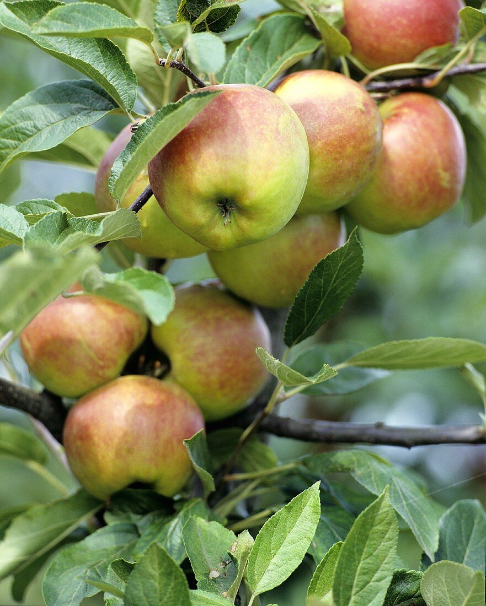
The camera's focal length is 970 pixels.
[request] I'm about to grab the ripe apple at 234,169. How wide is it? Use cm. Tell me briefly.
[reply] Probably around 7.2 cm.
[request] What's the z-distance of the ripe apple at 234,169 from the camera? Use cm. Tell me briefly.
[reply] About 42.0 cm.
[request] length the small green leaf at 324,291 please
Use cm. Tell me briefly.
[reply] 6.2 cm, roughly.
